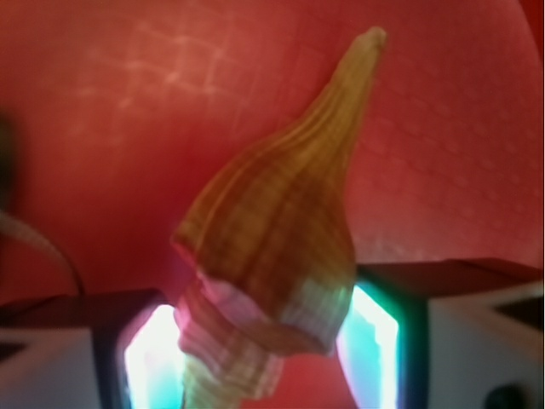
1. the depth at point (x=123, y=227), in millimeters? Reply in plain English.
Somewhere near 74 millimetres.
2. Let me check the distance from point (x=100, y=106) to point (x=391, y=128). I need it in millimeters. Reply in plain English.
It comes to 77 millimetres.
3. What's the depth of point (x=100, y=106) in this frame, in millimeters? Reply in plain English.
Somewhere near 66 millimetres.
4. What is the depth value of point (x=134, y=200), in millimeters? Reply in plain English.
The depth is 73 millimetres.
